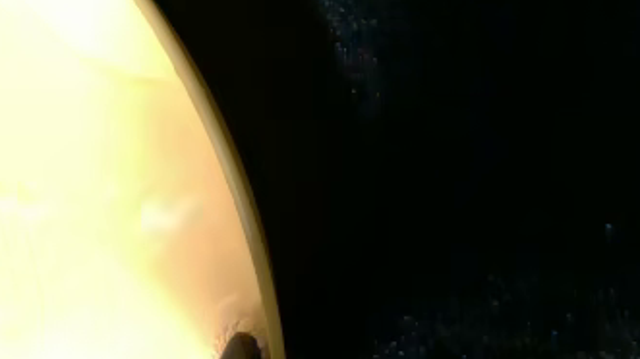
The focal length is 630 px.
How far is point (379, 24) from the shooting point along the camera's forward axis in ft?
0.28

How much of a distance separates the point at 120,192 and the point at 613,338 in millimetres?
77

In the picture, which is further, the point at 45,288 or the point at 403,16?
the point at 45,288

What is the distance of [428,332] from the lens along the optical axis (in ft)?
0.32

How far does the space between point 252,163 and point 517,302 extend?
0.04 m

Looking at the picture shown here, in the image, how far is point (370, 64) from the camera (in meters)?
0.09

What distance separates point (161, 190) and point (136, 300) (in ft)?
0.07

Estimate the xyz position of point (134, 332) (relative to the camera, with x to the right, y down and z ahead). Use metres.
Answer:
(-0.033, 0.027, 0.108)

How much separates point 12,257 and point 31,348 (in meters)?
0.02

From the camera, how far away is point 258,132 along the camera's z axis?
0.313 ft

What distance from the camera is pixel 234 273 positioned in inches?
3.94

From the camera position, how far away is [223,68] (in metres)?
0.09

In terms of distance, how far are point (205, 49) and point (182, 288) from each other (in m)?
0.04

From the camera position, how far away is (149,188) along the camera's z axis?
102mm

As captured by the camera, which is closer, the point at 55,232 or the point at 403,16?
the point at 403,16

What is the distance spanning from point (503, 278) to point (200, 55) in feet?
0.18

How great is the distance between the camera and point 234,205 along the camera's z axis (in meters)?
0.10

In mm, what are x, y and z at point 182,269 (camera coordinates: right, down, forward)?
(-23, 15, 103)

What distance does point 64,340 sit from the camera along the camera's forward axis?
11.2 centimetres

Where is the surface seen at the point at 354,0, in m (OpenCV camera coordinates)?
(0.005, -0.024, 0.086)
